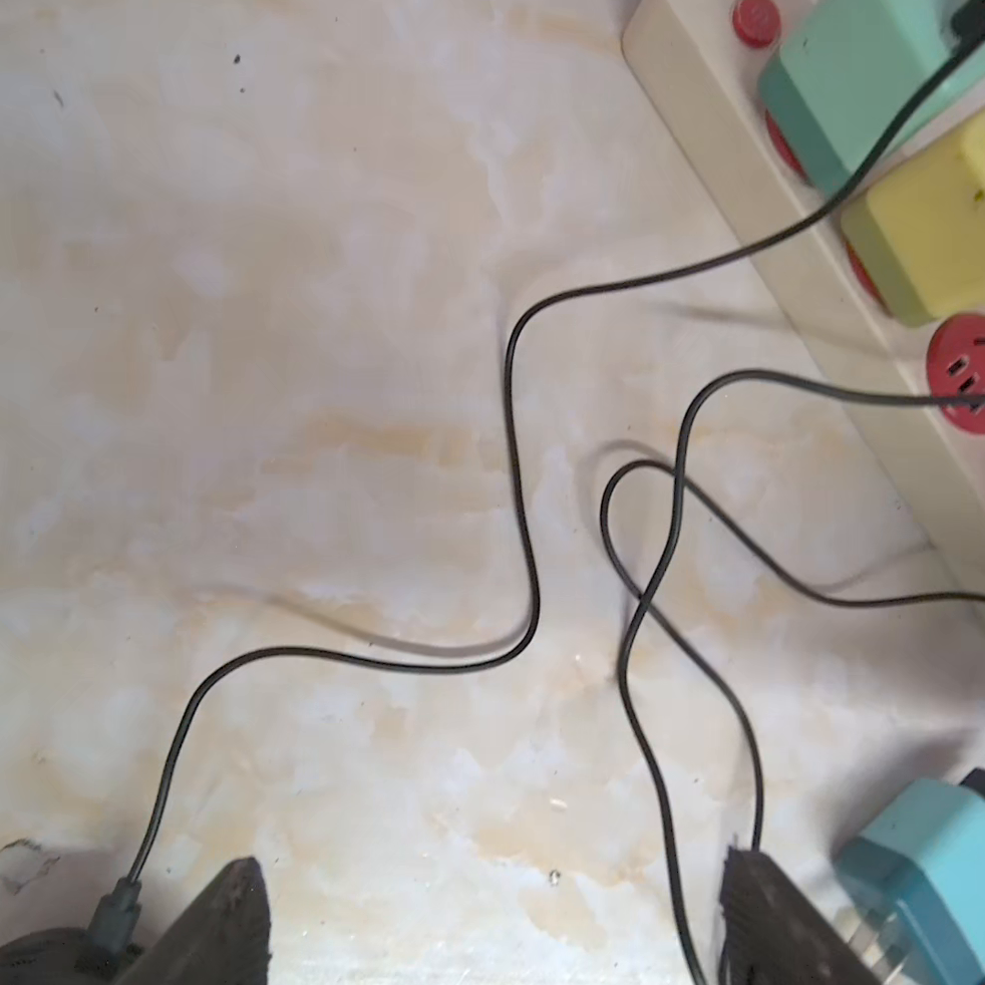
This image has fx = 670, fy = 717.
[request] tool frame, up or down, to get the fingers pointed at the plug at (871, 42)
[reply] Up
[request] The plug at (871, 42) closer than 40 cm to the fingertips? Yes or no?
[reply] Yes
